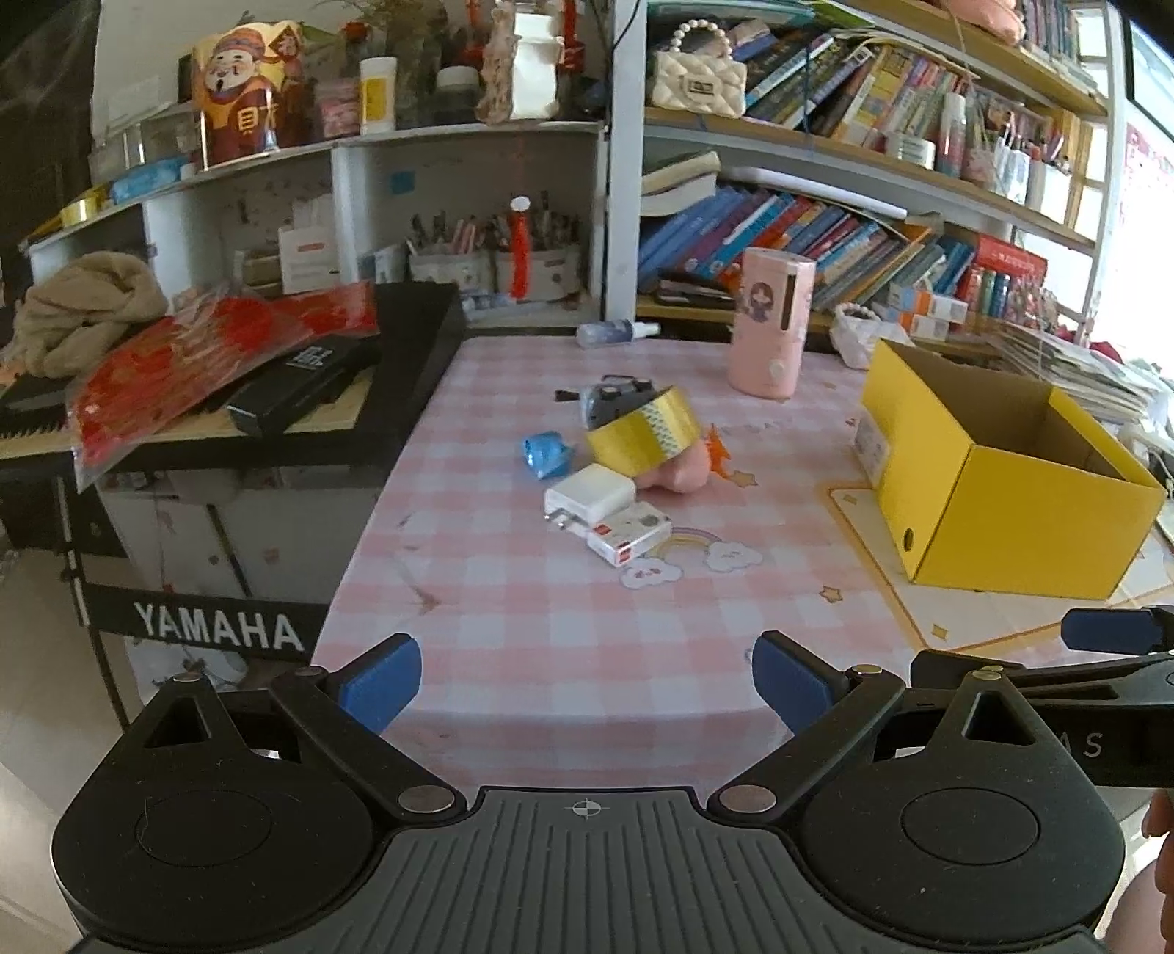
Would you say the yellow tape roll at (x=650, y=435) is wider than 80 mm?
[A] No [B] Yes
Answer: A
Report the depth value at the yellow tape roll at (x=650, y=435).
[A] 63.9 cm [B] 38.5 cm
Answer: B
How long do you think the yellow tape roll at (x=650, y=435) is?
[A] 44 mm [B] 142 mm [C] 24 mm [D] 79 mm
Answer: D
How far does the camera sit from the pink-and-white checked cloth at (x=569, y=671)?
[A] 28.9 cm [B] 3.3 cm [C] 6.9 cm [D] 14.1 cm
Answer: A
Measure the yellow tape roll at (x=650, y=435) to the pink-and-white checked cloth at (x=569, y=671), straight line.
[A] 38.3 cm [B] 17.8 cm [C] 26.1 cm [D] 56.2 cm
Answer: B
